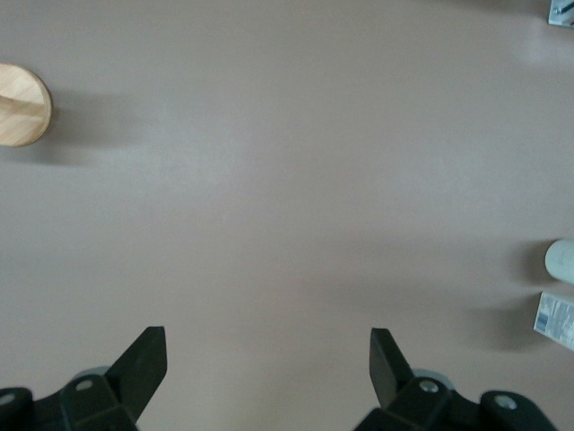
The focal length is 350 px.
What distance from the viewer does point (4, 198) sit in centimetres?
58.3

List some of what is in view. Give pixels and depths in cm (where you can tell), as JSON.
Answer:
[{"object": "cup", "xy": [562, 260]}, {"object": "milk", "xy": [556, 320], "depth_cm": 58.1}]

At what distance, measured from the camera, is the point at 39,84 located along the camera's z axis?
22.02 inches

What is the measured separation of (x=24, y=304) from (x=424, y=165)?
2.411 feet

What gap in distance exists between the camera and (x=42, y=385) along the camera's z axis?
0.612 meters

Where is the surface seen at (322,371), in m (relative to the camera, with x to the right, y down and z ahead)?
(0.059, 0.274, 0.626)

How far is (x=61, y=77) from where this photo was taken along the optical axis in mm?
569

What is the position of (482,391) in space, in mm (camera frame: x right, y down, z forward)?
(358, 320, 639)

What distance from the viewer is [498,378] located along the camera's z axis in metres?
0.637

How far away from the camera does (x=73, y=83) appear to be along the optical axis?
57.1cm

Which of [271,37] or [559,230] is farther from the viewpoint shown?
[559,230]

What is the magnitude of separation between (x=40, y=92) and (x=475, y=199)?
0.751 m

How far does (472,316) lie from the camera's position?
2.053 feet

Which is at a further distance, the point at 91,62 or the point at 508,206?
the point at 508,206

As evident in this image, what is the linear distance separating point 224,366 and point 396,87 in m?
0.572

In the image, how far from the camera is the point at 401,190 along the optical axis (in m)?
0.602

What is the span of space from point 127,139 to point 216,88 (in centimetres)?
17.2
